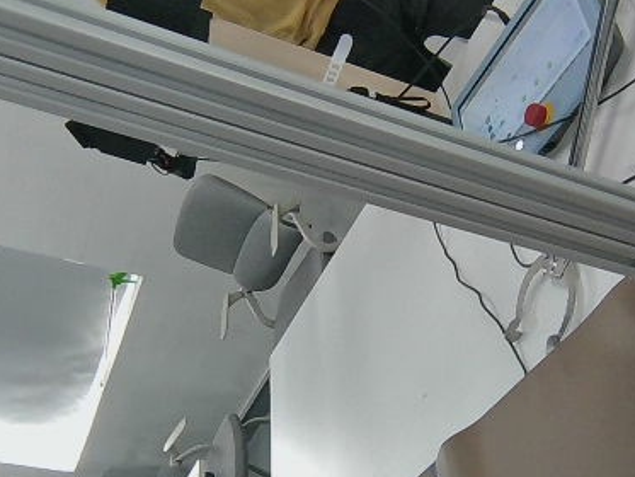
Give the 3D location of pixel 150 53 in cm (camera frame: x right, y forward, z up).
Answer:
(-9.0, 44.0, 10.0)

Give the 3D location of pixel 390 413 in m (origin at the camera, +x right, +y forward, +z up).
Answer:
(0.116, 1.225, -0.276)

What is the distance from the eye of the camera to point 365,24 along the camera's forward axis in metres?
1.502

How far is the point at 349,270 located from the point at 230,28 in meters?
0.520

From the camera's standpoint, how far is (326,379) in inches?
59.88

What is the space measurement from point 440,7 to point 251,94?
3.415 ft

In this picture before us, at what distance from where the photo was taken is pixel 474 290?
1.082 meters

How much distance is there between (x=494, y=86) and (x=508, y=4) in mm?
145

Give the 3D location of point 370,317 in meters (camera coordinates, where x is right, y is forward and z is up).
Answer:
(0.094, 1.390, -0.141)

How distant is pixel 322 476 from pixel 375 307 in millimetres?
331

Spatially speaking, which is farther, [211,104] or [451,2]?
[451,2]

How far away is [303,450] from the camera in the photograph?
153.7cm

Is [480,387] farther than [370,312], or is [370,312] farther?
[370,312]

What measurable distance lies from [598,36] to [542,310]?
31.4 cm

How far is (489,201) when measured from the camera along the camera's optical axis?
0.534 metres

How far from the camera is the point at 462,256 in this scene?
1.137 meters

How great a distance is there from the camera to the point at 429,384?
1132 mm

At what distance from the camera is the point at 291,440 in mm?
1612

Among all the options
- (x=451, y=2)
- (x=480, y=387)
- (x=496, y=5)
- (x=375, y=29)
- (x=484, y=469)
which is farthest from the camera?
(x=375, y=29)

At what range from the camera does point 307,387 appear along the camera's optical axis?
5.244 ft

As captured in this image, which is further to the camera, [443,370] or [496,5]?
[496,5]

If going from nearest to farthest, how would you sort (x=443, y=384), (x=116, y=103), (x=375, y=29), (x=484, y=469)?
(x=116, y=103) < (x=484, y=469) < (x=443, y=384) < (x=375, y=29)

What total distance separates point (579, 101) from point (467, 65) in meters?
0.360
